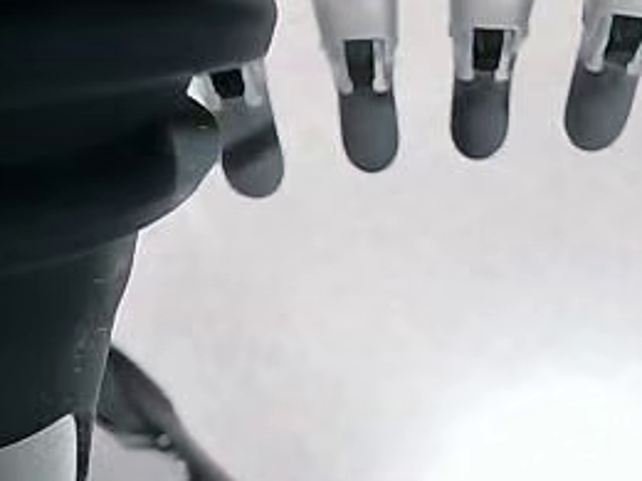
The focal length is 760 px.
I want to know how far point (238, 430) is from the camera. 60.5 cm
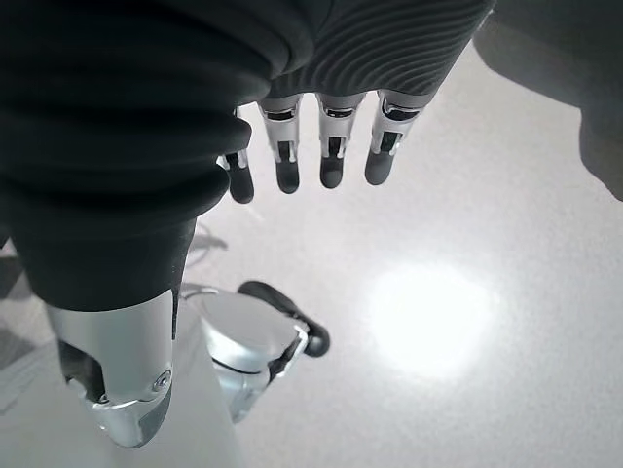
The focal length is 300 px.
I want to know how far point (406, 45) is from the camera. 6.8 cm
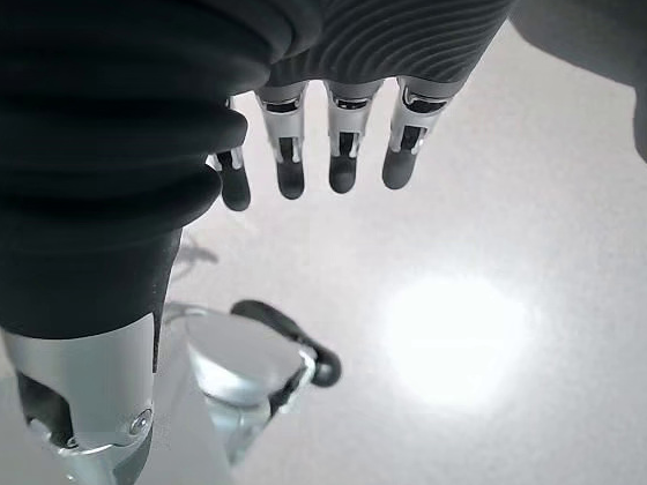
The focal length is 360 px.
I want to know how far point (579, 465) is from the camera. 53.6 cm
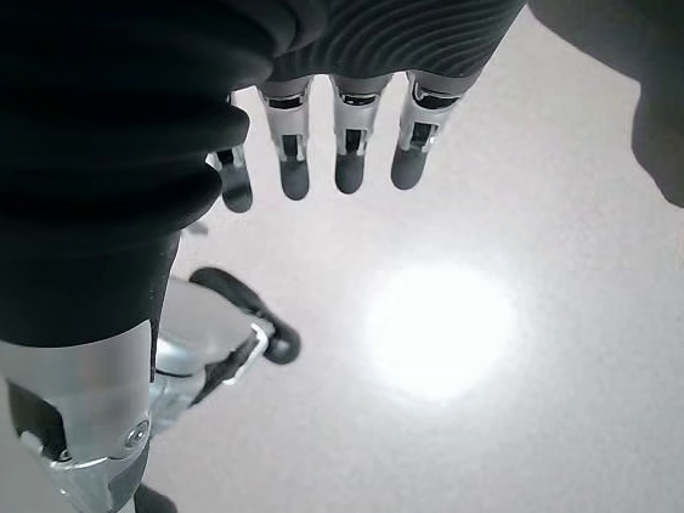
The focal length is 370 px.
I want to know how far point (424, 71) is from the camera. 8.4 cm
